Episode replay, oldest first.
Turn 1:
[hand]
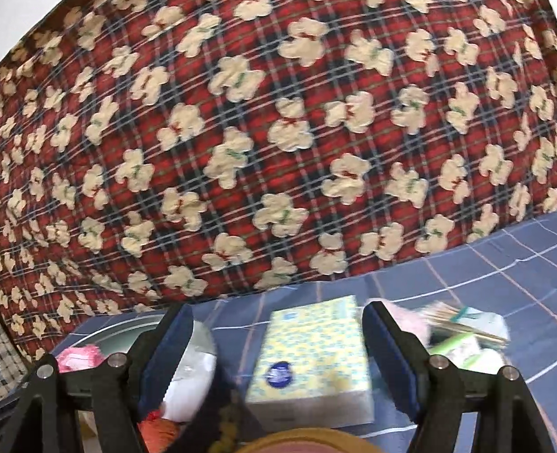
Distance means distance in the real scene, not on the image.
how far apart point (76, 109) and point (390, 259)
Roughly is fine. 25 inches
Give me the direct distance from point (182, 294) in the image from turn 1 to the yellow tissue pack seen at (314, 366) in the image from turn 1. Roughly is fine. 13 inches
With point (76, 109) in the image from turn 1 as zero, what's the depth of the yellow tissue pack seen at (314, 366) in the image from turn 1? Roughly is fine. -7 inches
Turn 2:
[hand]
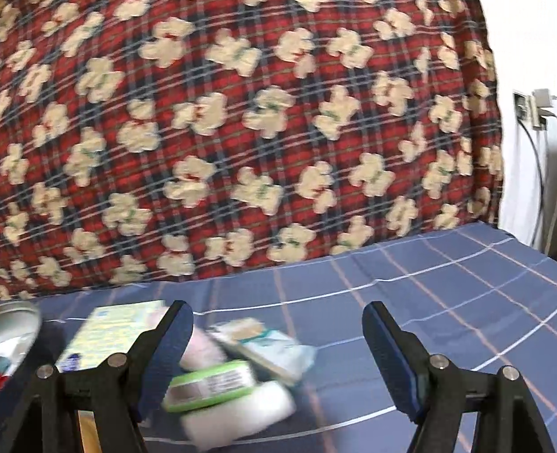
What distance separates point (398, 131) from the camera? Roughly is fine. 16 inches
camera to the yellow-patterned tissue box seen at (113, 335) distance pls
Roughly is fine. 8 inches
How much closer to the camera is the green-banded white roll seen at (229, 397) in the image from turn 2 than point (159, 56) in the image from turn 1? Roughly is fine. 7 inches
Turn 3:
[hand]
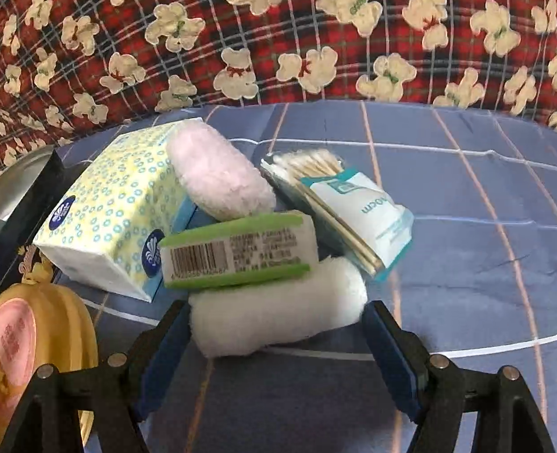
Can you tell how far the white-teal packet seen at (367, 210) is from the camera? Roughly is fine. 5 inches
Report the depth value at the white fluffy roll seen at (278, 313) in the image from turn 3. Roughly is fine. 4 inches
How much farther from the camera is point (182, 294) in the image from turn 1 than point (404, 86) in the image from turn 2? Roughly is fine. 3 inches
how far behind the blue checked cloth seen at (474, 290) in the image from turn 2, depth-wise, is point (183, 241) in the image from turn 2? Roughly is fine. 5 inches
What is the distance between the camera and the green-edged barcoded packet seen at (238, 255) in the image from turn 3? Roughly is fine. 4 inches
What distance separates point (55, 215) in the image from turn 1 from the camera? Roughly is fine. 17 inches
